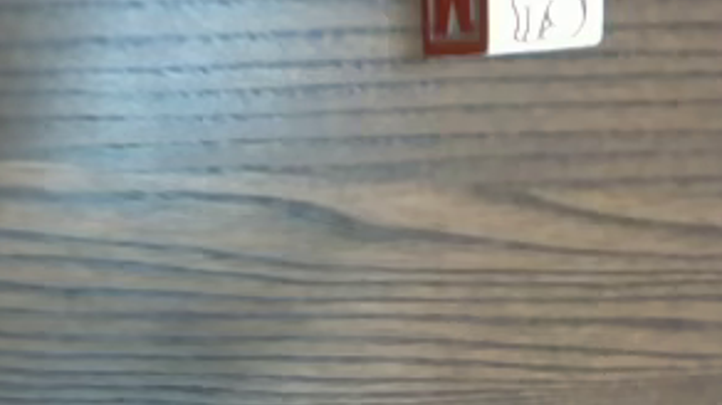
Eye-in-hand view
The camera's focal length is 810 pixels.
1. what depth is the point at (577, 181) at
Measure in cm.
23.6 cm
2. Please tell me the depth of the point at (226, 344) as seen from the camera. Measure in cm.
20.0 cm
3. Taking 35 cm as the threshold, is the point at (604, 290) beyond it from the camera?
no
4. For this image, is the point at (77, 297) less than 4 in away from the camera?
no
